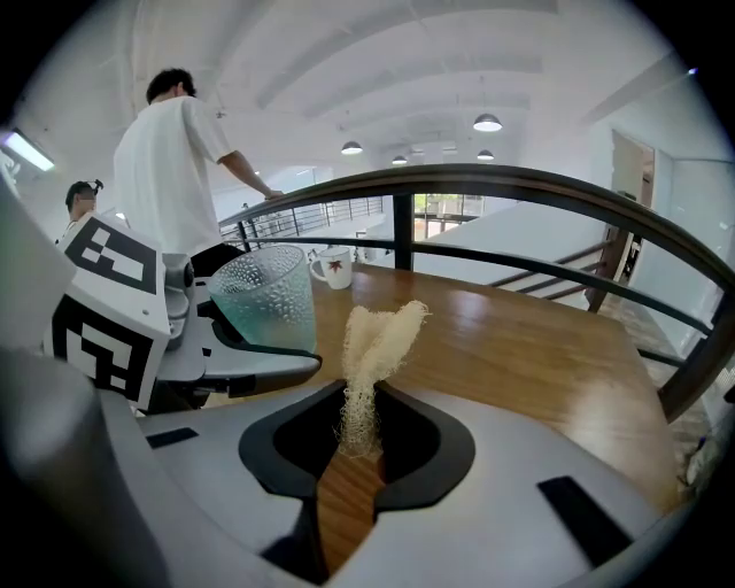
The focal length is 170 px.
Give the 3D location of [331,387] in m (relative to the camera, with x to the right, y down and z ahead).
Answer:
(-0.018, 0.052, 0.090)

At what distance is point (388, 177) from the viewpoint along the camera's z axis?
1.479ft

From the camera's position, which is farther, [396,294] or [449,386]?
[396,294]

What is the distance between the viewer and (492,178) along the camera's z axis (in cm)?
31.0

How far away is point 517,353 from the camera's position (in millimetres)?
216

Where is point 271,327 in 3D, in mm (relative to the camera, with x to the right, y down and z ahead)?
(-66, 24, 116)

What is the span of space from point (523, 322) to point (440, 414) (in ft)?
1.144

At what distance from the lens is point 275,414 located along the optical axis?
0.061 metres

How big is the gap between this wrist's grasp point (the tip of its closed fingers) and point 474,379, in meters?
0.193

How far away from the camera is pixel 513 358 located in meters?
0.209

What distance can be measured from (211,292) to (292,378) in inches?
3.49

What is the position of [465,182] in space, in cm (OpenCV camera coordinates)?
(25.5, -28.2, 35.1)

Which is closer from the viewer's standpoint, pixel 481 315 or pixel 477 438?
pixel 477 438

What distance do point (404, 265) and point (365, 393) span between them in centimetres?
51.8

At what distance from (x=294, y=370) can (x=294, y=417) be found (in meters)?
0.062

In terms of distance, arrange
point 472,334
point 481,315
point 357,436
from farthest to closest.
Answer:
point 481,315 > point 472,334 > point 357,436

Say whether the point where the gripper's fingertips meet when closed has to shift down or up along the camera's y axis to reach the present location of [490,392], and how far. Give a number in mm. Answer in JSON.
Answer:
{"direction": "down", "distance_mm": 73}

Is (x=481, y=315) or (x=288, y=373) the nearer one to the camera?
(x=288, y=373)

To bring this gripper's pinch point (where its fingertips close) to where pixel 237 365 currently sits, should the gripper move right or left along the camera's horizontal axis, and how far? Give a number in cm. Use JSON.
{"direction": "left", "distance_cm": 7.3}

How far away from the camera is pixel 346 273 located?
0.431m

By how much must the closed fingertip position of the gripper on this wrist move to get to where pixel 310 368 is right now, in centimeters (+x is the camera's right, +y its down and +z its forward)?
(-3.5, 0.5, 2.2)

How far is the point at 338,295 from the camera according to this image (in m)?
0.425

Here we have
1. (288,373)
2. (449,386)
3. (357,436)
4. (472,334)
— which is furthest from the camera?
(472,334)

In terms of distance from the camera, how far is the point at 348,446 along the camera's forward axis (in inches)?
3.36

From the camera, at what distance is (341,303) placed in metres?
0.393

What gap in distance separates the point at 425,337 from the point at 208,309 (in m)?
0.290

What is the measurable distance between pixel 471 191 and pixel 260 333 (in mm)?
519
